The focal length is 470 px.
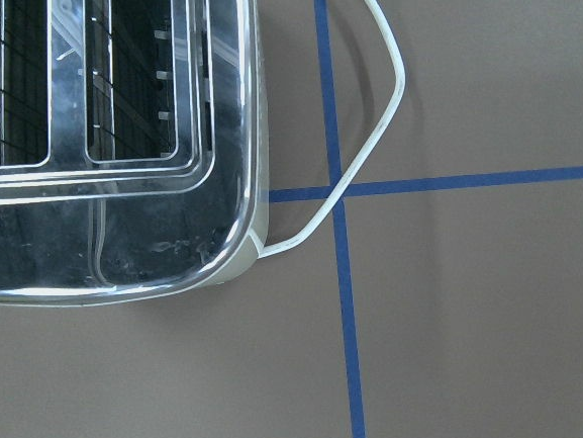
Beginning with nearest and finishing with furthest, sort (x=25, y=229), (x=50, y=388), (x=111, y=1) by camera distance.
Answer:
(x=25, y=229) < (x=111, y=1) < (x=50, y=388)

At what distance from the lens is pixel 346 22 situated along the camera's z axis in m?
0.39

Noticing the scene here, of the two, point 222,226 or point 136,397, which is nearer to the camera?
point 222,226

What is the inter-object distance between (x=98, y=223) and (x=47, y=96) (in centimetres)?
5.7

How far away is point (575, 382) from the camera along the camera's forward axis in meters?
0.36

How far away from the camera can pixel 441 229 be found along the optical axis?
37.1 centimetres

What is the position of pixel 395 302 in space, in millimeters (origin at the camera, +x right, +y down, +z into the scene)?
(81, 65, 365)

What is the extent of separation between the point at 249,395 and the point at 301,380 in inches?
1.64

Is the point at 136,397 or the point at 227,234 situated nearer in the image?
the point at 227,234

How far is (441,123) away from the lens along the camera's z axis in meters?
0.38

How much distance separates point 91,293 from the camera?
185mm

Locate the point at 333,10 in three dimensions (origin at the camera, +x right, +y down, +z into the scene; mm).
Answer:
(35, -171, 389)

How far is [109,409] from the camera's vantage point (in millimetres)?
354

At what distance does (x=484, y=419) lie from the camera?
35.6cm

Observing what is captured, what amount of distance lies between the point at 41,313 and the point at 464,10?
1.367 ft

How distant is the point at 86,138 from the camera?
0.19 metres

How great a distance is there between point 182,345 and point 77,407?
9.2 cm
